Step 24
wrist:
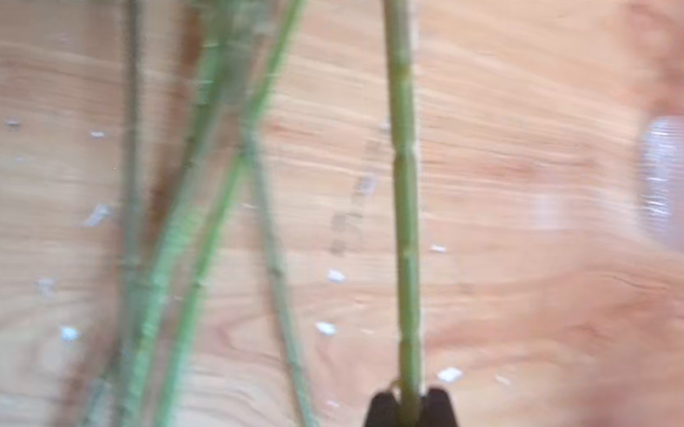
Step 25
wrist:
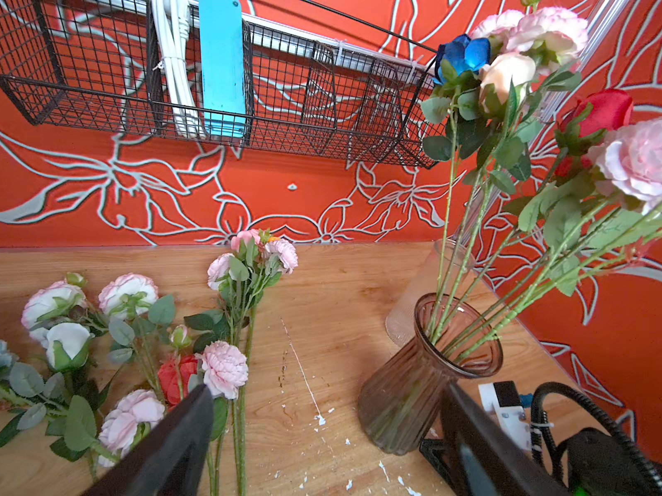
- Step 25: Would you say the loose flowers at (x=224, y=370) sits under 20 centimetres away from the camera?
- Nope.
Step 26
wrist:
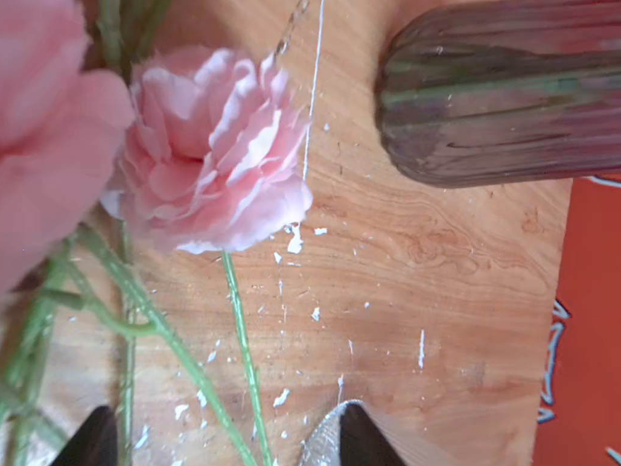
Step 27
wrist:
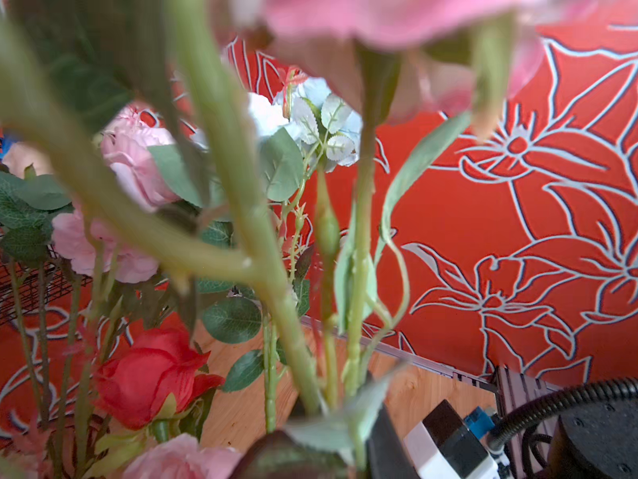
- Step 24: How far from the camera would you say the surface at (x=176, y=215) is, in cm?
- The surface at (x=176, y=215) appears at a camera distance of 20 centimetres.
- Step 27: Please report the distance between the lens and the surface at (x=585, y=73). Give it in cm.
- The distance between the camera and the surface at (x=585, y=73) comes out to 37 centimetres.
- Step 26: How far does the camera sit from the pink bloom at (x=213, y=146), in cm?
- The depth of the pink bloom at (x=213, y=146) is 11 centimetres.
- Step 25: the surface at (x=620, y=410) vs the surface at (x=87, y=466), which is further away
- From the camera's viewpoint, the farther of the surface at (x=620, y=410) and the surface at (x=87, y=466) is the surface at (x=620, y=410).
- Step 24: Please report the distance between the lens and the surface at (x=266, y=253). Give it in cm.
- The camera is separated from the surface at (x=266, y=253) by 22 centimetres.
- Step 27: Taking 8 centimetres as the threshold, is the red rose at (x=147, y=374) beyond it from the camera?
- Yep.
